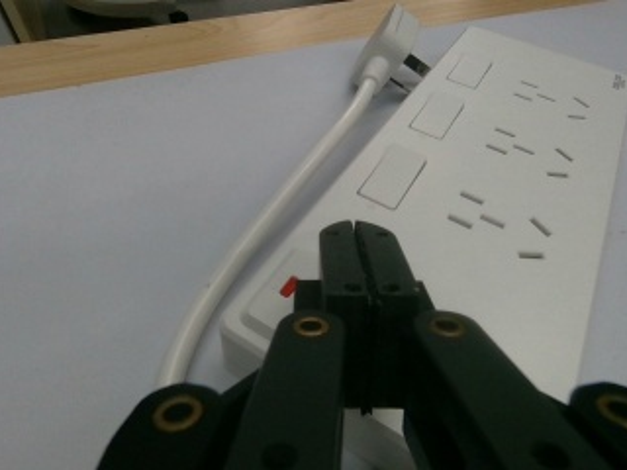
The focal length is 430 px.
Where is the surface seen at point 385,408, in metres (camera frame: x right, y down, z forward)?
(0.013, 0.032, 0.079)

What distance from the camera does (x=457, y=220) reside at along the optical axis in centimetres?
13.7

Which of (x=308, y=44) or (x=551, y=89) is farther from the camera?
(x=308, y=44)

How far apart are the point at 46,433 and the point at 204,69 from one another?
0.603 feet

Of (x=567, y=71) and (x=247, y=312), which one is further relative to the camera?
(x=567, y=71)

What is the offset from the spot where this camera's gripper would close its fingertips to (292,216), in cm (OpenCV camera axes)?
(-1.7, -1.5, 5.2)

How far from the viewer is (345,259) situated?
0.291 feet

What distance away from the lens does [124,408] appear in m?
0.117

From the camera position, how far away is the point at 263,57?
0.240 meters

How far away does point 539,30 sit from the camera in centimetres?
29.2

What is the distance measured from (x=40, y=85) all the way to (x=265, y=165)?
158 mm

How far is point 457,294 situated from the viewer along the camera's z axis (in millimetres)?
119

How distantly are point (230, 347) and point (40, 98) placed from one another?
170mm

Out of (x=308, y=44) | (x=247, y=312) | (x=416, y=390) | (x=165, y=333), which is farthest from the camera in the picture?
(x=308, y=44)

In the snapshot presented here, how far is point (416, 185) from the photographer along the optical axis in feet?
0.478

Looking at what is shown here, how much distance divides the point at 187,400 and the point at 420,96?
0.158 meters

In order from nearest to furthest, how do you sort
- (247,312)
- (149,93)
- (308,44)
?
(247,312), (149,93), (308,44)

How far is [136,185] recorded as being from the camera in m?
0.170

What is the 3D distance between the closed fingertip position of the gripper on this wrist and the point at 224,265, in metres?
0.045

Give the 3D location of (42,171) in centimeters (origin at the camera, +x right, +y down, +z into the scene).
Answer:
(-11.1, -2.6, 17.2)

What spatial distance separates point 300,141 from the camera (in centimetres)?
19.5

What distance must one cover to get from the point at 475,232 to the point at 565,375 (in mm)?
48

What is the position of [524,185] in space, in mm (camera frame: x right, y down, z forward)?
(74, -18, 150)

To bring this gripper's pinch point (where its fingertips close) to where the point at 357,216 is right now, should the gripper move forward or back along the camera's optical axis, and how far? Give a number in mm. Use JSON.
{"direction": "forward", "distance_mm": 21}

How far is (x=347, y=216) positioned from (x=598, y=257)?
0.080 metres

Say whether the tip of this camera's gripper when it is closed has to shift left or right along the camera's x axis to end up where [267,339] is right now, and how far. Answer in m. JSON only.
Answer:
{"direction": "left", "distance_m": 0.020}

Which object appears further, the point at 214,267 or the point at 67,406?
the point at 214,267
